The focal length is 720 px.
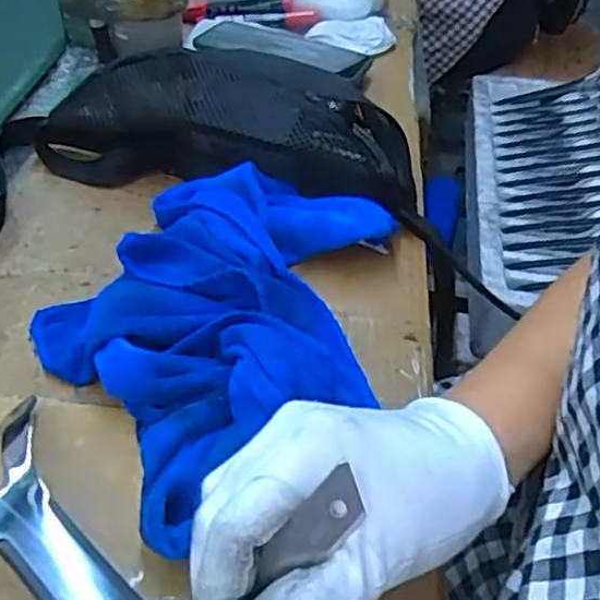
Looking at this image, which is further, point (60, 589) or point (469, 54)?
point (469, 54)

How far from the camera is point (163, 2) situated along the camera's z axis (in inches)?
25.45

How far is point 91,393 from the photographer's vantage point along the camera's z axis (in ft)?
1.302

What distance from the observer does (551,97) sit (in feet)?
3.533

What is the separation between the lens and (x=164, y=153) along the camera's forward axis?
53.5cm

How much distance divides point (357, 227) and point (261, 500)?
0.248 meters

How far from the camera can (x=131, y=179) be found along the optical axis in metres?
0.541

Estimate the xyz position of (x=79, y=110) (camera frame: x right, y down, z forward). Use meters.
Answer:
(-0.171, -0.147, 0.535)

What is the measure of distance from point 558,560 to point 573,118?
0.886m

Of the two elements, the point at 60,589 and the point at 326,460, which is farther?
the point at 60,589

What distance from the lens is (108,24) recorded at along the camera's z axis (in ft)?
2.164

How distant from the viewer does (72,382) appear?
0.399 metres

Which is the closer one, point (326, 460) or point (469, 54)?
point (326, 460)

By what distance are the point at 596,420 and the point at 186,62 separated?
15.26 inches

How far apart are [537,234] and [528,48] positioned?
1.686 ft

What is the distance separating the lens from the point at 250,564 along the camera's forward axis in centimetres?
25.1

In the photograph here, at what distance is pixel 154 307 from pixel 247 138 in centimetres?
15.5

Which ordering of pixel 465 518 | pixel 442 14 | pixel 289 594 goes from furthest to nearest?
1. pixel 442 14
2. pixel 465 518
3. pixel 289 594

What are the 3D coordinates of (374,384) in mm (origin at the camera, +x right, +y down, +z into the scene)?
(42, 46, 417)

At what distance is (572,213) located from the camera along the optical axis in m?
0.864

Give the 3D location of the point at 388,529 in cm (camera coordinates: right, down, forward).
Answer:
(3.0, 7.7, 25.6)

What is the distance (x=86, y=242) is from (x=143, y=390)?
6.52 inches

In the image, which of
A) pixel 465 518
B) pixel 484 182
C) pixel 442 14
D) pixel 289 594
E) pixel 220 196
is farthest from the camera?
pixel 442 14
